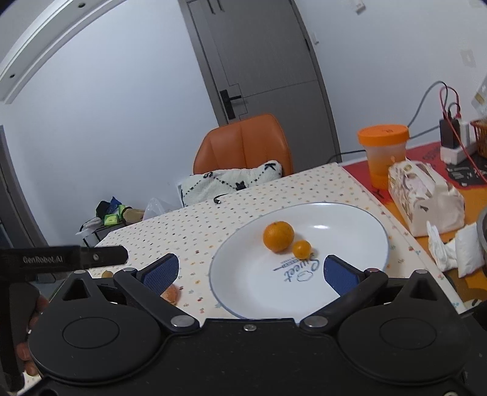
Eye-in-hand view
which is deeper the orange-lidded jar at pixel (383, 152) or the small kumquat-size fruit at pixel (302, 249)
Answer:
the orange-lidded jar
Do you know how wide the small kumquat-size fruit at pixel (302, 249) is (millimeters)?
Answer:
24 millimetres
